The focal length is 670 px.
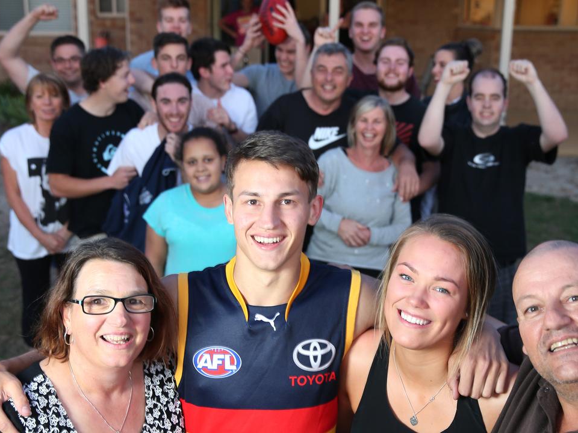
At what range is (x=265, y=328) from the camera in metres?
2.29

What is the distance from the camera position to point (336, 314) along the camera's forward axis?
7.83ft

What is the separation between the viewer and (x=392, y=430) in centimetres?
224

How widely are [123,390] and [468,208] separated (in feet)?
8.84

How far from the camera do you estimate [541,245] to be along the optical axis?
2.04 meters

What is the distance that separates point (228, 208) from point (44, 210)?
255 centimetres

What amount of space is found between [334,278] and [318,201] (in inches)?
11.3

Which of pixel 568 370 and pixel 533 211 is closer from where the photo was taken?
pixel 568 370

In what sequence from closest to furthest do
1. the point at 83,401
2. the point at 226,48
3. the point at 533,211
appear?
1. the point at 83,401
2. the point at 226,48
3. the point at 533,211

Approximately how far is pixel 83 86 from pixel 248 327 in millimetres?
2810

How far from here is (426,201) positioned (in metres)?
4.66

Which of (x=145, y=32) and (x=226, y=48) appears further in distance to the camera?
(x=145, y=32)

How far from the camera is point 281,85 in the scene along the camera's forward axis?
5645 millimetres

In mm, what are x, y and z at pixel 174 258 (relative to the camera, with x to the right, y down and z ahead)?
(-600, 223, 3538)

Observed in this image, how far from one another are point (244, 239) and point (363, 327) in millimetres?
551

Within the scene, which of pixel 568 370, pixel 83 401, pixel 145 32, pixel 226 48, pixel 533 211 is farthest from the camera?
pixel 145 32

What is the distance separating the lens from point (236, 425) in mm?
2242

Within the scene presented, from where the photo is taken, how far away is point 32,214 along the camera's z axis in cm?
457

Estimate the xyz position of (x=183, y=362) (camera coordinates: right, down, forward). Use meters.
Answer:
(-0.36, 0.50, 2.31)

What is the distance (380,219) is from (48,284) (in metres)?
2.45

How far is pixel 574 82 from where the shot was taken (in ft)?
47.2

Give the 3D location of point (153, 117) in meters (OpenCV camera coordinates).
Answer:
(-0.87, -0.64, 4.34)

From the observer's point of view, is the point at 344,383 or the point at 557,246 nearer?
the point at 557,246
